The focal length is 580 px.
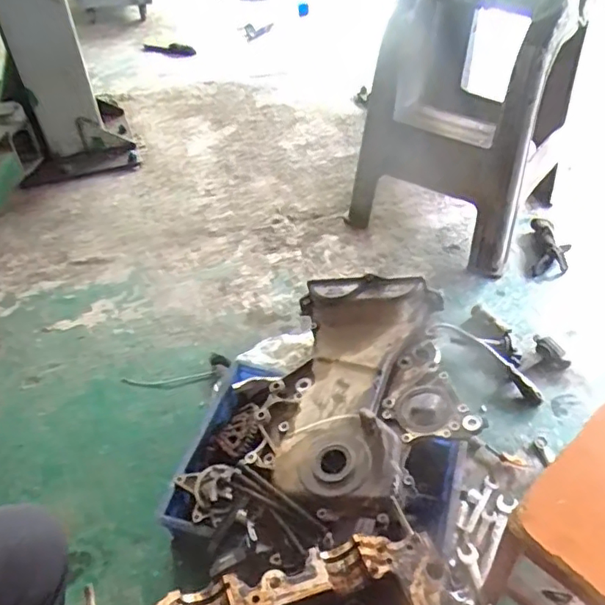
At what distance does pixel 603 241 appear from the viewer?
1.42 metres

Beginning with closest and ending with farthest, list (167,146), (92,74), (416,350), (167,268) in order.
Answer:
(416,350) < (167,268) < (167,146) < (92,74)

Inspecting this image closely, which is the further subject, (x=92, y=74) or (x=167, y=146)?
(x=92, y=74)

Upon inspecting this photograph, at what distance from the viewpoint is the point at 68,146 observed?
5.834 feet

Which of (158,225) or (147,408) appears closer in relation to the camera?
(147,408)

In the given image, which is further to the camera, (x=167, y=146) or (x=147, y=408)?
(x=167, y=146)

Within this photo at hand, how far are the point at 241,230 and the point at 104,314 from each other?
1.352 ft

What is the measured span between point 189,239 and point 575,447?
3.514ft

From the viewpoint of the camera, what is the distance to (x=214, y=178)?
1710mm

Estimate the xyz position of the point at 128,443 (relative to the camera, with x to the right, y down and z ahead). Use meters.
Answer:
(-0.318, 0.257, 1.067)

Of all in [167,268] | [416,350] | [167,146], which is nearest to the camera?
[416,350]

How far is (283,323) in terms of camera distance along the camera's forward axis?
128.8cm

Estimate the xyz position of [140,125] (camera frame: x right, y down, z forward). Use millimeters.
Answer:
(-514, -565, 1870)

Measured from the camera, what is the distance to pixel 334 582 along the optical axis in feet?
1.31

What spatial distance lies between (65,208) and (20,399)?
598 millimetres

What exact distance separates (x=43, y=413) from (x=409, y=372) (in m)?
0.69

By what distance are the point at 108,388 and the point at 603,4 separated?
1.54 meters

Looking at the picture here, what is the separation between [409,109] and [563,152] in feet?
1.42

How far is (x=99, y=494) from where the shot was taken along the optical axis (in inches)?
38.05

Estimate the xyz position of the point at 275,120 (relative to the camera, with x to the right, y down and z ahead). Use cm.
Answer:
(-9.1, -62.7, 199.5)

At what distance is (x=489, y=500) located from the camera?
3.143 ft

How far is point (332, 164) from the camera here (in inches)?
70.83

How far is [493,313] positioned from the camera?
125.2cm
